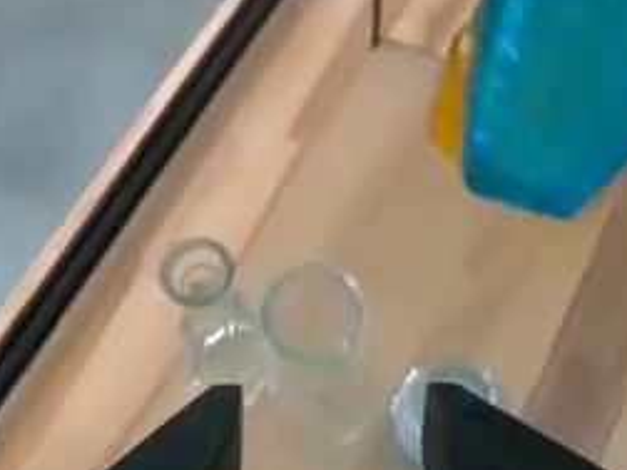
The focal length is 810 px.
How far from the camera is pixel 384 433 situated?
469 millimetres

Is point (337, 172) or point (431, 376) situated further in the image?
point (337, 172)

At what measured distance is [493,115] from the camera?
27.7 cm

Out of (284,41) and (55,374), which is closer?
(55,374)

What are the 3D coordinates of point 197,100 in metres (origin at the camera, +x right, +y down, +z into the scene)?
(-0.092, -0.105, 0.635)

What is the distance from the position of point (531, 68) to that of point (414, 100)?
322mm

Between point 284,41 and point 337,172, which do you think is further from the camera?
point 284,41

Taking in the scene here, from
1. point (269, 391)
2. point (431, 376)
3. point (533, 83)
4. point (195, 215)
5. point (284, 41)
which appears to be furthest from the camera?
point (284, 41)

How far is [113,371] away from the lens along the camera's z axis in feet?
1.773

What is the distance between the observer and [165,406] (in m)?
0.527

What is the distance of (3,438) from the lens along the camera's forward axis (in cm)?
52.1

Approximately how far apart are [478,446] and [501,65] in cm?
20.4

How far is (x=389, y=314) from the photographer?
1.661 feet

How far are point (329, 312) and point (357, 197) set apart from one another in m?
0.202

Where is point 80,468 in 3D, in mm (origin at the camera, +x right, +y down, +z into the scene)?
(-152, 153, 510)

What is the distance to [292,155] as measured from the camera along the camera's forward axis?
0.615 metres

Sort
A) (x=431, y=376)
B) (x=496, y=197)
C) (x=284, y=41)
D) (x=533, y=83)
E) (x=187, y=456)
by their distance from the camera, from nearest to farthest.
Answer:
(x=187, y=456)
(x=533, y=83)
(x=496, y=197)
(x=431, y=376)
(x=284, y=41)

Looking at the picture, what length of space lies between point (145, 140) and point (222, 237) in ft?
0.333

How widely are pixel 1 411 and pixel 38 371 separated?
0.036 m

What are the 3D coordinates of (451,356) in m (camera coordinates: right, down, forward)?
(0.083, 0.074, 0.491)

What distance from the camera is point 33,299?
55.6 centimetres

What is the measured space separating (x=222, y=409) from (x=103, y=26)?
73.59 inches

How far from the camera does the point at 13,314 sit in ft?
1.802
